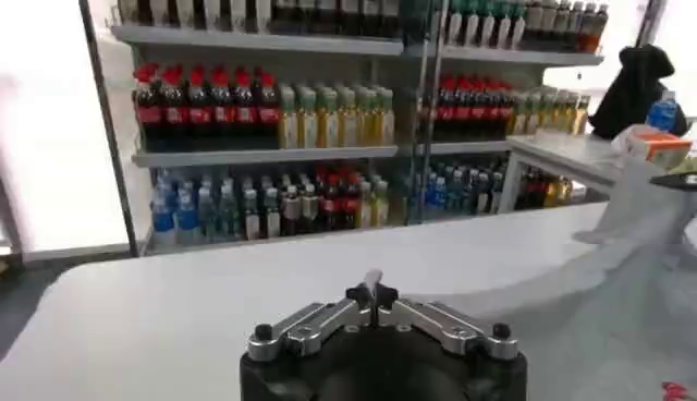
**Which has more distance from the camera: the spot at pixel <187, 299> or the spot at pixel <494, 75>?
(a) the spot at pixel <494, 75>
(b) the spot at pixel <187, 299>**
(a) the spot at pixel <494, 75>

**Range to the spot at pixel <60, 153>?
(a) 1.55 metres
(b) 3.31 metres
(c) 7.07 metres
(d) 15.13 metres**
(a) 1.55 metres

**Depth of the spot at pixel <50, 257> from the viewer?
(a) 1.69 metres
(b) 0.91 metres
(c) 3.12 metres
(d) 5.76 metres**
(a) 1.69 metres

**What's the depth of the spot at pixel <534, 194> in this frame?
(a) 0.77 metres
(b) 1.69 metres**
(b) 1.69 metres

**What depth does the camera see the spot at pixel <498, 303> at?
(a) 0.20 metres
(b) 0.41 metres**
(b) 0.41 metres

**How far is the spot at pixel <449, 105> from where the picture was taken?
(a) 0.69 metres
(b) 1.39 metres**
(b) 1.39 metres

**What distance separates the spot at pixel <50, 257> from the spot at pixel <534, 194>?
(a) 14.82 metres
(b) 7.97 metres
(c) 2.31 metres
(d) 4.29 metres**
(c) 2.31 metres

